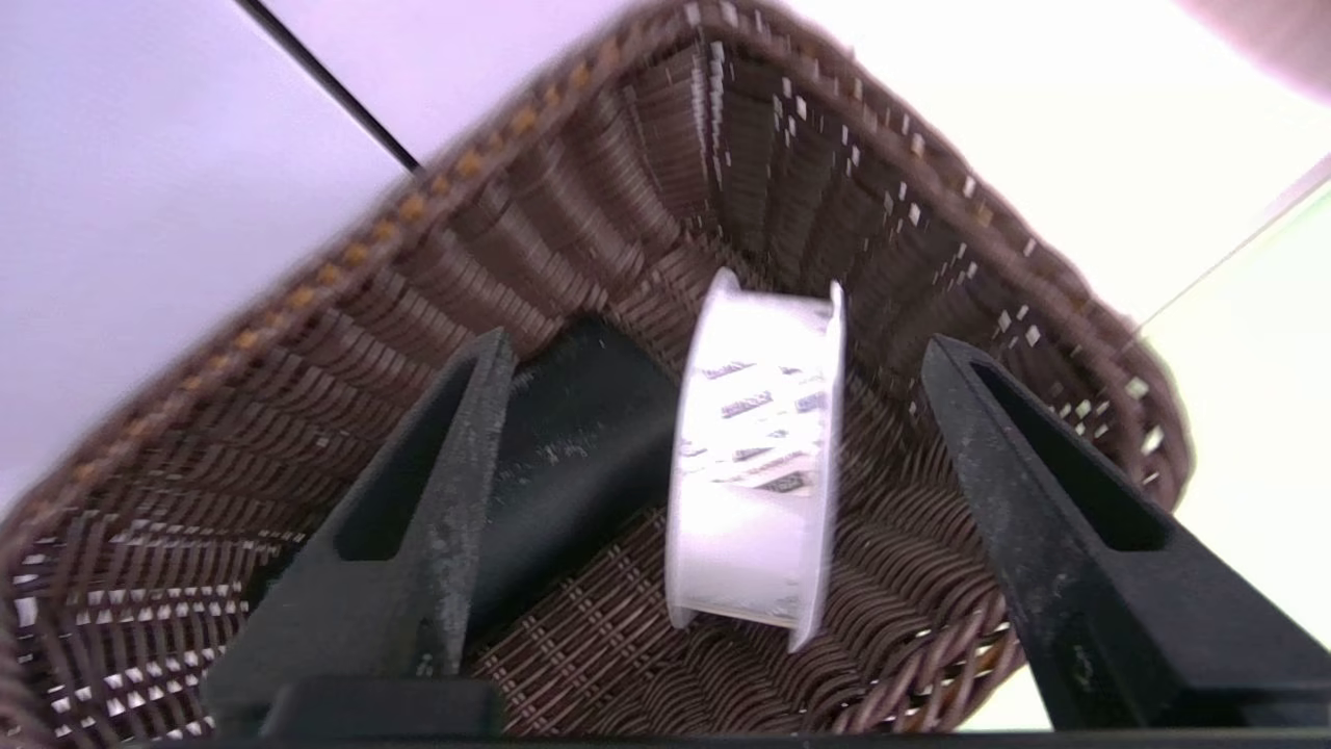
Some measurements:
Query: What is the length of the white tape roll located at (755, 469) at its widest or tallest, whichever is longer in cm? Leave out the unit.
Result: 8.7
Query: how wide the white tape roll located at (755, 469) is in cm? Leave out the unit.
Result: 4.0
